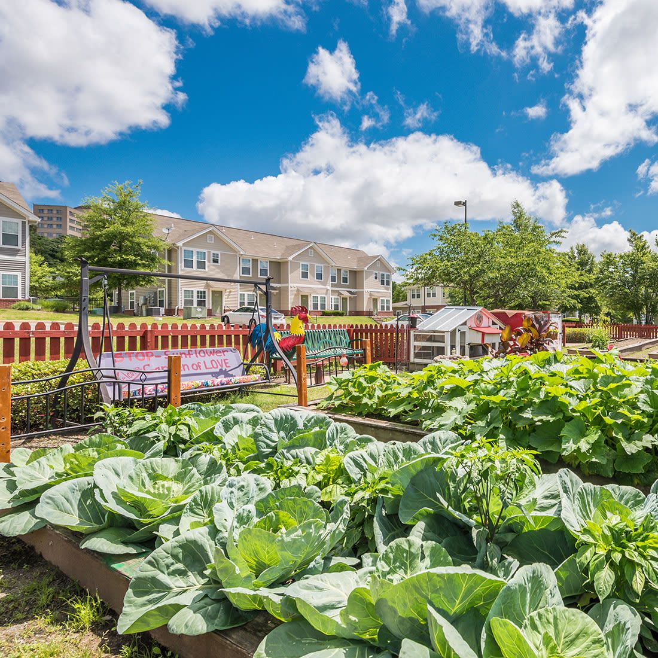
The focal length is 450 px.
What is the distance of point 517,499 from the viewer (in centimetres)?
179

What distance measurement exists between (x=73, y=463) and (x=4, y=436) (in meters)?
1.06

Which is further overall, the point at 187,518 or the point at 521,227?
the point at 521,227

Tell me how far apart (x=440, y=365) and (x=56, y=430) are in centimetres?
354

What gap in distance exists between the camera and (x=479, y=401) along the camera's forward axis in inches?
127

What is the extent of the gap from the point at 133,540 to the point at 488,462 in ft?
5.20

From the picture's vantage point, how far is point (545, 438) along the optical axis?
113 inches

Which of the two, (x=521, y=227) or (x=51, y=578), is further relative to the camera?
(x=521, y=227)

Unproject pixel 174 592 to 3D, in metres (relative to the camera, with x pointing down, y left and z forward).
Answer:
(0.94, 0.55, 1.62)

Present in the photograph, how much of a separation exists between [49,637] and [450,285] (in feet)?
78.1

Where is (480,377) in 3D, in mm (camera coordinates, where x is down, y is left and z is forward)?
(379, -1175, 3520)

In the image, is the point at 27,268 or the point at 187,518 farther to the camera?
the point at 27,268

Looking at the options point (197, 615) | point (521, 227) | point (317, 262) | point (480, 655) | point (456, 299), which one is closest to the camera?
point (480, 655)

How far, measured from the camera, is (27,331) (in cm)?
714

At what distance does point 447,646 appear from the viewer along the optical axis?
3.71 feet

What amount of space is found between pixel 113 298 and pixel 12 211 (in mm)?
10706

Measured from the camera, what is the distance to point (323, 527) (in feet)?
5.52

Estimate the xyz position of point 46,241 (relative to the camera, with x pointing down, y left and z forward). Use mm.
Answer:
(-14817, 48116, 77000)

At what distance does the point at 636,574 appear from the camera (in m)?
1.32

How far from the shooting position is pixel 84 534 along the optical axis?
217 cm

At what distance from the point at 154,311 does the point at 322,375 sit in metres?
26.9

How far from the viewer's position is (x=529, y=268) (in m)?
21.1

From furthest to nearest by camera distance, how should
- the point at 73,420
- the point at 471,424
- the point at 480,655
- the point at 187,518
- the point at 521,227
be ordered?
the point at 521,227, the point at 73,420, the point at 471,424, the point at 187,518, the point at 480,655
